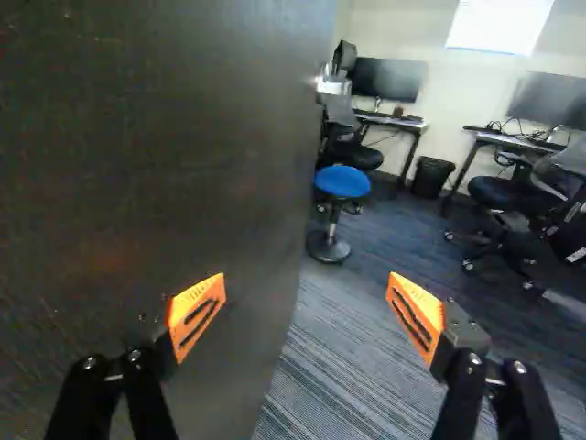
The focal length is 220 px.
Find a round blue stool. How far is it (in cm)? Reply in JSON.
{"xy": [344, 183], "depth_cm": 116.8}
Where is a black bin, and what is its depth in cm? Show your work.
Position in the image: (432, 174)
Endpoints: (416, 174), (445, 182)
Size in the image = √((445 - 416)² + (182 - 174)²) = 30 px
Actual size ≈ 31.4 cm
Distance = focal length · actual size / size in the image = 220 · 31.4 / 30 = 230.3 cm
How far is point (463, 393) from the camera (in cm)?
8.7
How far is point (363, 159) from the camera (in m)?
1.718
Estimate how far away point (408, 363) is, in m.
0.953
